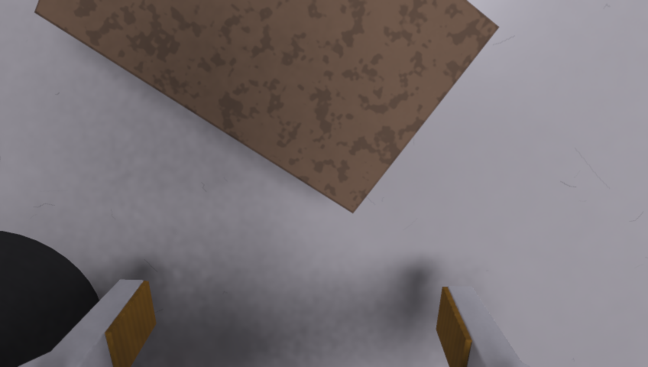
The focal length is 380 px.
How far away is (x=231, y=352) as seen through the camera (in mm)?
167

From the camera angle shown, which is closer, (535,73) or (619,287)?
(535,73)

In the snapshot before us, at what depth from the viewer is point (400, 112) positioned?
9.8 cm

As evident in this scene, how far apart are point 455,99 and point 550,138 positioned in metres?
0.036

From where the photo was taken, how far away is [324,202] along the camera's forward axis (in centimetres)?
14.1

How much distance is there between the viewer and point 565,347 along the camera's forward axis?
16.4 centimetres

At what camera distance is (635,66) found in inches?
4.83

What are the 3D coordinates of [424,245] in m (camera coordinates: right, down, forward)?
(0.038, 0.024, 0.147)

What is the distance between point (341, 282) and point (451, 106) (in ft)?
0.257

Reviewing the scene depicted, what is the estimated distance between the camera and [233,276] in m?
0.152

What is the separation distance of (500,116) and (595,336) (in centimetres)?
10.8

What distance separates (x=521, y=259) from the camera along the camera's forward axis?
0.149 meters

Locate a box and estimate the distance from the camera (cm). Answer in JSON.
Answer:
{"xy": [293, 72], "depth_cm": 9.5}

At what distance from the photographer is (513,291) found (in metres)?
0.154

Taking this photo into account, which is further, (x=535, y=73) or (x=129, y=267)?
(x=129, y=267)

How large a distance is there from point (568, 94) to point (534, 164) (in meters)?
0.025

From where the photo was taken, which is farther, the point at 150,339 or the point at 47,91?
the point at 150,339

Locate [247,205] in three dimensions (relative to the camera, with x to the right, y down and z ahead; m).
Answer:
(-0.028, 0.008, 0.141)
